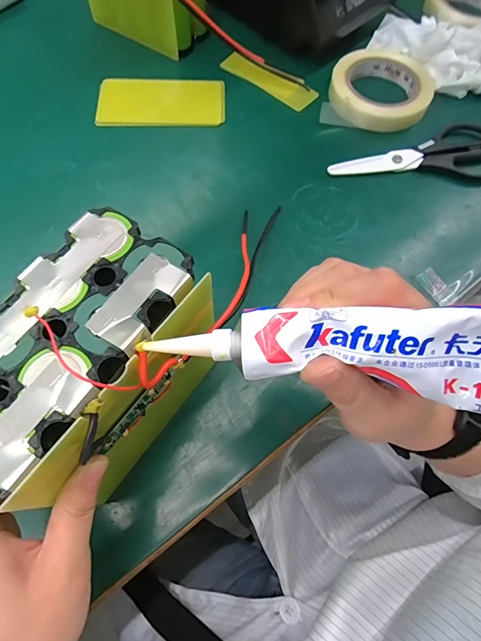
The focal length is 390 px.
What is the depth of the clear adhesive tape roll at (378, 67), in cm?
45.1
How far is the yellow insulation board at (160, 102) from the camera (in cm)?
44.4
